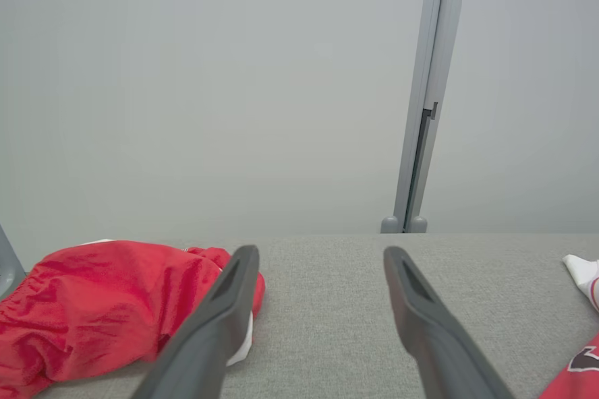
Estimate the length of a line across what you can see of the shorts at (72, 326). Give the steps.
Physical size ≈ 10.8 cm
Edge pixels: (44, 258), (93, 377)
Size in the image = √((93 - 44)² + (377 - 258)²) = 129 px
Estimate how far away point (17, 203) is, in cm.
74.8
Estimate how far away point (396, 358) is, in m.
0.286
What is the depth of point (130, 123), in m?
0.669
